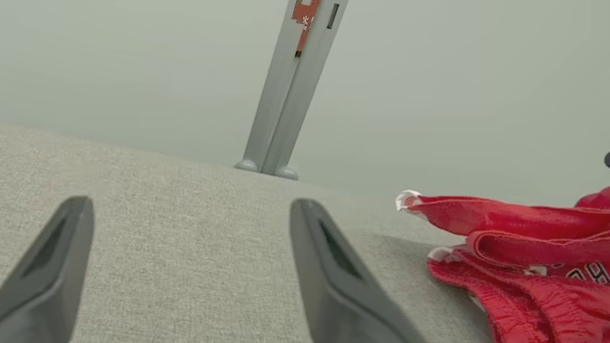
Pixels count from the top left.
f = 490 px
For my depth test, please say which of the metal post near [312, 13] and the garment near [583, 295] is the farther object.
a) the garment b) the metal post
b) the metal post
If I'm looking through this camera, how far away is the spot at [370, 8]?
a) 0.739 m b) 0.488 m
a) 0.739 m
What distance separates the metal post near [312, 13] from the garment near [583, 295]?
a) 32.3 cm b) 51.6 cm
b) 51.6 cm
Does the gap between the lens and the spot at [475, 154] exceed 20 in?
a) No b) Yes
b) Yes
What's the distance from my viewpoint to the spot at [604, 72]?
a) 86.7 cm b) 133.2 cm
a) 86.7 cm
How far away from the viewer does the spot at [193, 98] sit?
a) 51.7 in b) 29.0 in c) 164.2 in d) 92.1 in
b) 29.0 in
